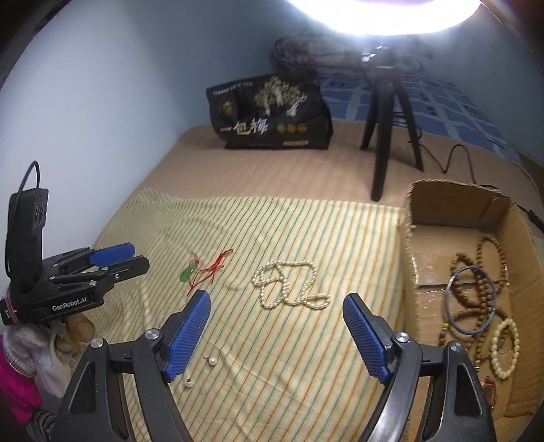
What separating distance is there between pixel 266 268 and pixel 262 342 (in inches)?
3.24

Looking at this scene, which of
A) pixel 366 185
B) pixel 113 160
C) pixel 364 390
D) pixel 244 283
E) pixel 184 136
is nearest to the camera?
pixel 364 390

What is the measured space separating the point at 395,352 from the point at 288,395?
12.7 cm

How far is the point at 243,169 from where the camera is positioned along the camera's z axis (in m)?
0.367

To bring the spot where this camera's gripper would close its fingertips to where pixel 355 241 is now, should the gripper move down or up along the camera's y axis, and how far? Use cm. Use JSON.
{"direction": "up", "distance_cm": 3.1}

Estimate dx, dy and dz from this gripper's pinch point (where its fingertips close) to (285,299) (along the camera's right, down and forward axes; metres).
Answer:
(0.010, 0.025, 0.072)

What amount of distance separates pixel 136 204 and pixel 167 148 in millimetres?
232

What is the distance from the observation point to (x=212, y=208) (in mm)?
314

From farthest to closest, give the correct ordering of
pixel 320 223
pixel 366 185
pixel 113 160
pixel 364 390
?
pixel 113 160, pixel 366 185, pixel 320 223, pixel 364 390

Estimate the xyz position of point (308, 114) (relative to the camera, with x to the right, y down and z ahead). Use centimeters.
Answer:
(5.8, -20.1, 30.1)

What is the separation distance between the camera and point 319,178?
0.992ft

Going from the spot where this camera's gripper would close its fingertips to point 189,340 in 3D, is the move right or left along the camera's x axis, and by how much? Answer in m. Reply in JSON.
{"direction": "left", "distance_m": 0.039}

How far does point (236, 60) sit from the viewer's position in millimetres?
615

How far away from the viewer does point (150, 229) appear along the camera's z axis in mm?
328

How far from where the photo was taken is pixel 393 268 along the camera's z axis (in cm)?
18.9

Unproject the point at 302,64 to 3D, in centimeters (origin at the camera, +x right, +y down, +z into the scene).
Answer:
(14.0, -82.5, 74.5)

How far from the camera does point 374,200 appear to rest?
256 mm

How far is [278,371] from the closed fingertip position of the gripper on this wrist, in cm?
9.0

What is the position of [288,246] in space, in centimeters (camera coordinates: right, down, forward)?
(1.7, 1.1, 24.0)

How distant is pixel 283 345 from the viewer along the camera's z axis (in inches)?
6.85

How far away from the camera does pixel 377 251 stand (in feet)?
0.677

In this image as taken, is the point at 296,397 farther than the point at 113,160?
No

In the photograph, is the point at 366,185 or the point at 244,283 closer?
the point at 244,283

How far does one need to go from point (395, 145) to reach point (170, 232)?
0.425m

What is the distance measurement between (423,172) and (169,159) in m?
0.582

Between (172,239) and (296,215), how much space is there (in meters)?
0.192

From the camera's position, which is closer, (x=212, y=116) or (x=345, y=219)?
(x=345, y=219)
